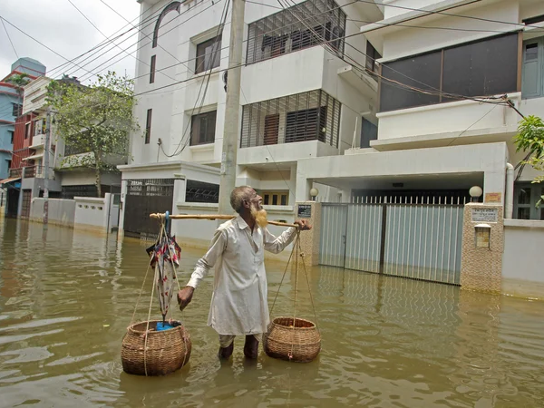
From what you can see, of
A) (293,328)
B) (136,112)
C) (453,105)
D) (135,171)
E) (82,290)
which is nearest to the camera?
(293,328)

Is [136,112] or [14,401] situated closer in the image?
[14,401]

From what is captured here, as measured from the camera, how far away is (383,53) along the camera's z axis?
40.6 ft

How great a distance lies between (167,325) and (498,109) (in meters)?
10.2

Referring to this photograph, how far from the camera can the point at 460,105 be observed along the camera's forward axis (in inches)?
410

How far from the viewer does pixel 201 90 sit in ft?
60.1

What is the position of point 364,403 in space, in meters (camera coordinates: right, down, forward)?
(0.75, 1.60, 2.96)

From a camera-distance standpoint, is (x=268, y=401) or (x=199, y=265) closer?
(x=268, y=401)

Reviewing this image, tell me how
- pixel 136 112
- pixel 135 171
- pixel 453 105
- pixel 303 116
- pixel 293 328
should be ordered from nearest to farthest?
1. pixel 293 328
2. pixel 453 105
3. pixel 303 116
4. pixel 135 171
5. pixel 136 112

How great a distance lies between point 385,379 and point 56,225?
2541cm

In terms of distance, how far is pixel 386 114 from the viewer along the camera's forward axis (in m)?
11.8

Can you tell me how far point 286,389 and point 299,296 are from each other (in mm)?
3805

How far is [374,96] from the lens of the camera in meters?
16.0

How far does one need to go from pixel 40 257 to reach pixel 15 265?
1385 millimetres

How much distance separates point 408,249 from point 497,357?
5.38m

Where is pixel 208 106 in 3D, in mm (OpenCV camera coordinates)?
(-2991, -4662, 17939)

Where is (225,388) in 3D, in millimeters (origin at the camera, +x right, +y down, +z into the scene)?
(-383, 1529, 3105)

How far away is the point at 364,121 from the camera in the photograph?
16045 mm

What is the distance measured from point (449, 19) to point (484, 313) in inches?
346

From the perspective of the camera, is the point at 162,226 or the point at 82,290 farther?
the point at 82,290

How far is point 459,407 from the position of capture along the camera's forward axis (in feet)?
9.55

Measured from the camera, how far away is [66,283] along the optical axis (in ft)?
23.2

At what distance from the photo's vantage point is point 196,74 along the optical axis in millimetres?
18754
